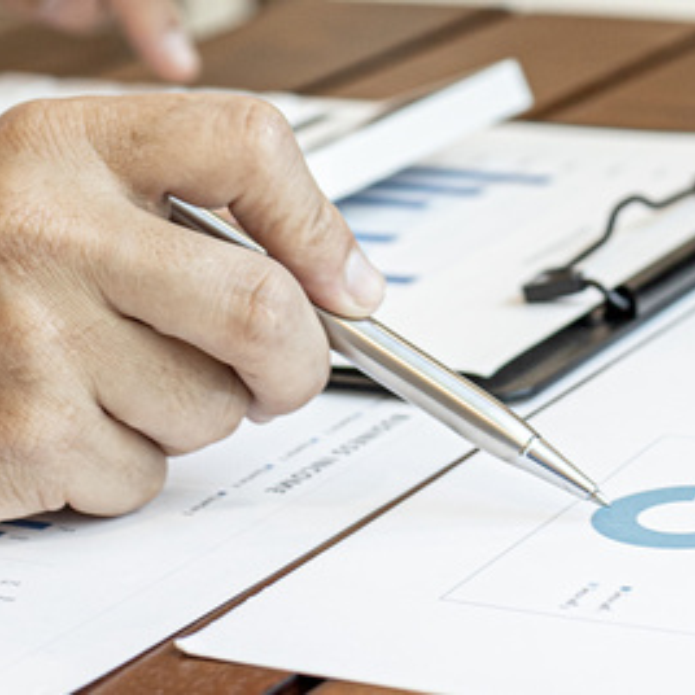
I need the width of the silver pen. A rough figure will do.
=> 9 millimetres
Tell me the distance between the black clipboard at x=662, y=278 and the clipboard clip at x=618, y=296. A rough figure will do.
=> 18 millimetres
